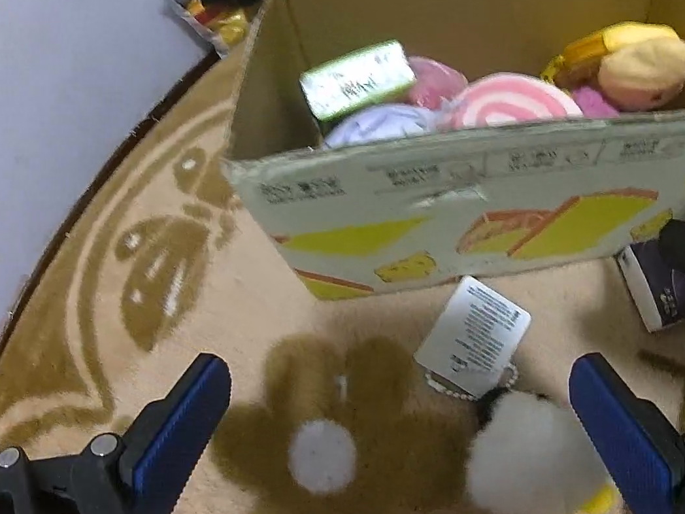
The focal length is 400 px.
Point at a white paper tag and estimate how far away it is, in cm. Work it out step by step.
Location: (475, 337)
Edge pixels: (439, 317), (509, 360)
Size in pixels = sqrt((509 - 439)**2 + (360 - 317)**2) = 82 px
Physical size ~ 4.0 cm
Depth = focal length * physical size / size in pixels = 400 * 4.0 / 82 = 19.5 cm
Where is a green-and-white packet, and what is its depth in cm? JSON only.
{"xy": [357, 85], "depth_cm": 18.5}
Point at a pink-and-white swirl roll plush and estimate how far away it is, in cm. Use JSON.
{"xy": [511, 108], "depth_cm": 16.8}
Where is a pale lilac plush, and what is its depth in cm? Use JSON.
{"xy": [380, 125], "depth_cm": 14.7}
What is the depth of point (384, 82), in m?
0.186
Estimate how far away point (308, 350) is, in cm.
19.3
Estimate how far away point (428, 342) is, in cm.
18.5
